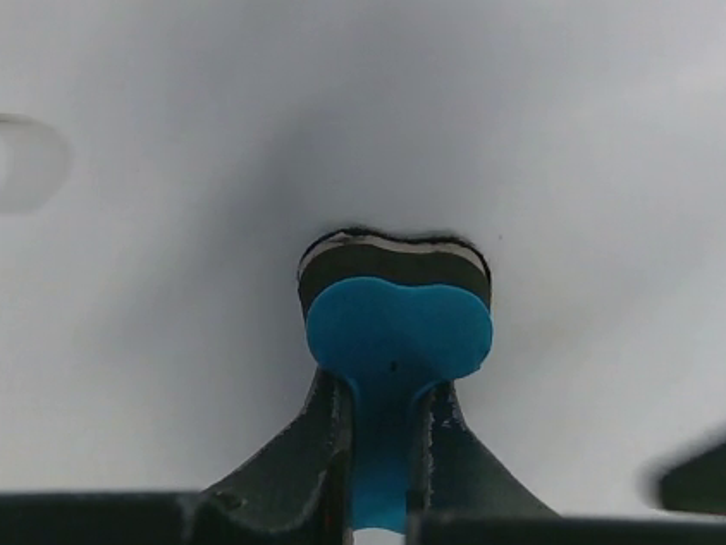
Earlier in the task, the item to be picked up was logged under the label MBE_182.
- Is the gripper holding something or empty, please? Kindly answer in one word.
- Holding
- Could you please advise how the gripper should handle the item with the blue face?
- Hold it gently but firmly by its narrow section, so the wider end stays clear of the jaws.
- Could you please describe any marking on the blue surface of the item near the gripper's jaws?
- The blue surface is mostly plain, with a small dark spot near its middle.
- For this image, determine the depth of the surface at [370, 372].
- 12.1cm.
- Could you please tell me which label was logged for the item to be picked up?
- The item was logged under the label MBE_182.
- Check whether the distance from the camera to the point at [396, 339] is below 5cm. True or false?
- False.
- Find the distance between the surface at [367, 442] and the camera.
- 12.5cm.
